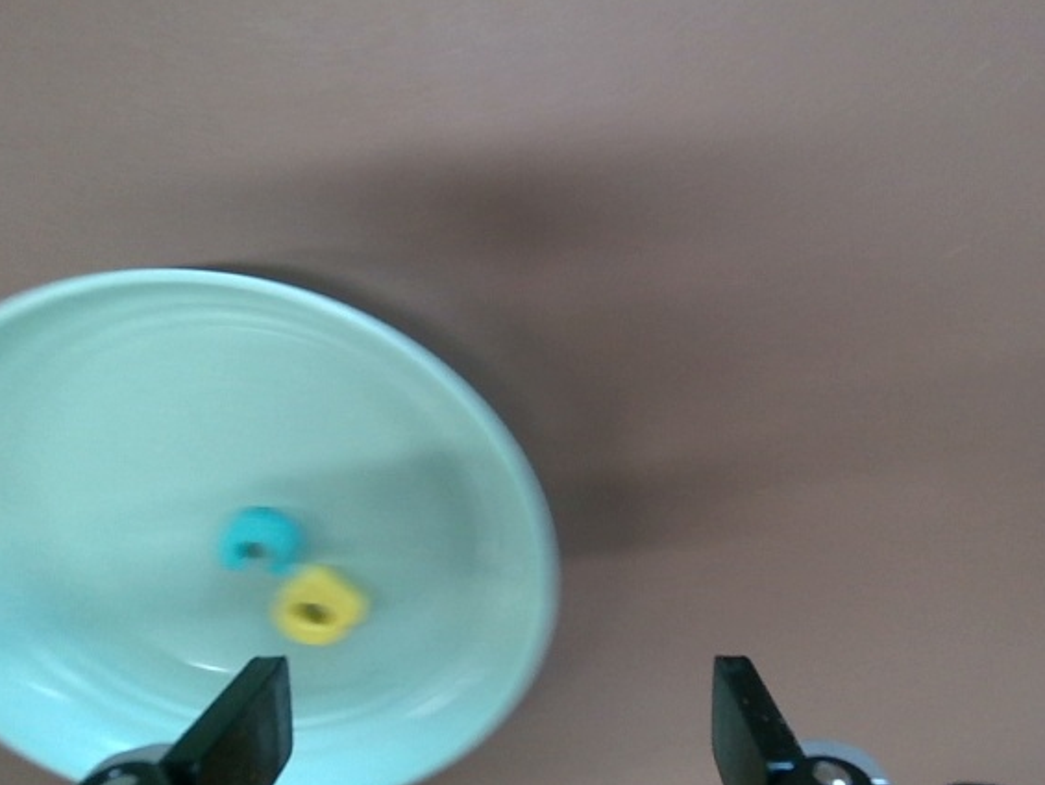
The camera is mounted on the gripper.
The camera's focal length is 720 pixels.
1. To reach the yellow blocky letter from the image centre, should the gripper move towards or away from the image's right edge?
Away from.
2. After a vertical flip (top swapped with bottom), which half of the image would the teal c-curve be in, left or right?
Left.
